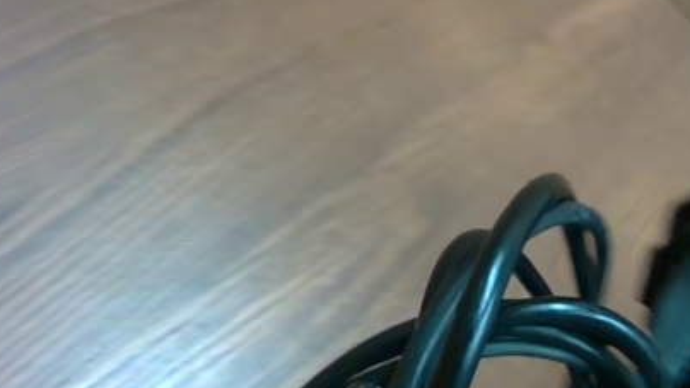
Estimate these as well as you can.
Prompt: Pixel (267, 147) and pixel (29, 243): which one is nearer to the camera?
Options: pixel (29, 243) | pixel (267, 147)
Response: pixel (29, 243)

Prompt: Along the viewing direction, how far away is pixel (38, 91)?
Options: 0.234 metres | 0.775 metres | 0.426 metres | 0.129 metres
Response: 0.426 metres

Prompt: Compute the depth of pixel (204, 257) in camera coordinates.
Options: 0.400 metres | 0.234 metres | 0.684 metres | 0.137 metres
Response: 0.400 metres

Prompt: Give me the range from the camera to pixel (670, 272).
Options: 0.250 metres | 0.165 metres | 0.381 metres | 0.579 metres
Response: 0.165 metres

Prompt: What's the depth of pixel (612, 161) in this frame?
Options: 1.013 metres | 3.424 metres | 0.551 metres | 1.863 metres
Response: 0.551 metres

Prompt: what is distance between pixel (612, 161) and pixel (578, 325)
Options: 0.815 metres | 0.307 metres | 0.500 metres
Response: 0.500 metres

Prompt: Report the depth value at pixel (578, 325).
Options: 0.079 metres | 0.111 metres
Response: 0.111 metres

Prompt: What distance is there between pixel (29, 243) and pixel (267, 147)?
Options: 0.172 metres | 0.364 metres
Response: 0.172 metres

